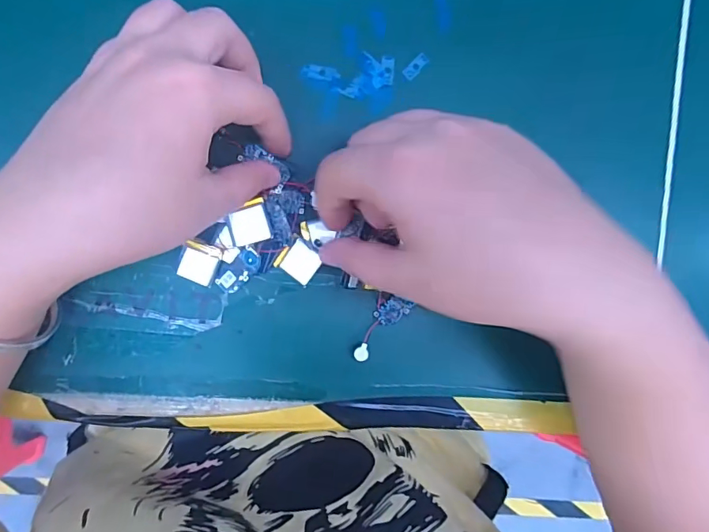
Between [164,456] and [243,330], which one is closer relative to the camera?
[243,330]

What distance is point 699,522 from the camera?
244mm

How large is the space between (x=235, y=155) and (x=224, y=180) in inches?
1.95

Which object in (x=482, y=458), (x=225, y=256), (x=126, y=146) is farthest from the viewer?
(x=482, y=458)

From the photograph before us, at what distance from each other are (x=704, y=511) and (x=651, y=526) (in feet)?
0.09

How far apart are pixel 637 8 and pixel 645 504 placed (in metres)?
0.26

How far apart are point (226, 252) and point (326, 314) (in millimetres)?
65

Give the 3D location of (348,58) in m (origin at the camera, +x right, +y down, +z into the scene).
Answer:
(-0.005, -0.110, 0.256)

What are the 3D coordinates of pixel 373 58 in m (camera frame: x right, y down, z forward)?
(0.008, -0.111, 0.259)

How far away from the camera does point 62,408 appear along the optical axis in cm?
24.1

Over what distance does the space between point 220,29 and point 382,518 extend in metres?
0.25

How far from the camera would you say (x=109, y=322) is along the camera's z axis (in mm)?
243

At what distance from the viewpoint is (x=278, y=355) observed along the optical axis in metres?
0.26

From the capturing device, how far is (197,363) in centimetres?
25.4

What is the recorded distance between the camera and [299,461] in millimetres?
303

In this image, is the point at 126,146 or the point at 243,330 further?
the point at 243,330

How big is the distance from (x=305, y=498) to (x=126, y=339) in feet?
0.46

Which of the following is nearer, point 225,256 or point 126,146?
point 126,146

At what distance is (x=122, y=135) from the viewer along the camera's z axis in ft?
0.53

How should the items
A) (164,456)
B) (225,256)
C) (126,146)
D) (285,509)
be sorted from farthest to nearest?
(164,456), (285,509), (225,256), (126,146)

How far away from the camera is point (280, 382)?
10.31 inches

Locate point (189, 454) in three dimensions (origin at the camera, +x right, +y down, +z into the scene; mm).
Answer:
(-113, 127, 311)

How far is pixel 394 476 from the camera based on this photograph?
0.28 metres
